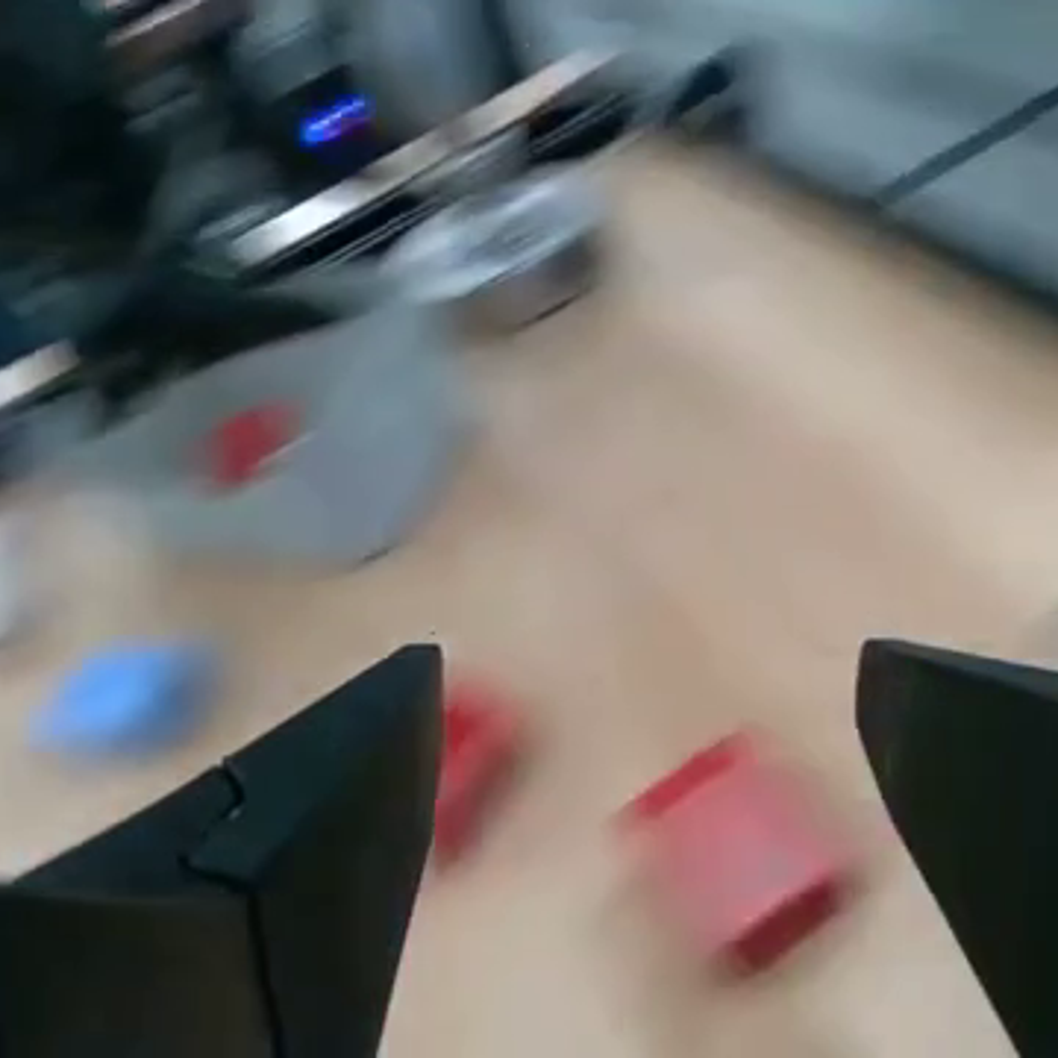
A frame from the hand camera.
The red block at (747,868) is approximately 50 millimeters in width.
Judging by eye, the red block at (747,868) is 272 millimeters from the camera.
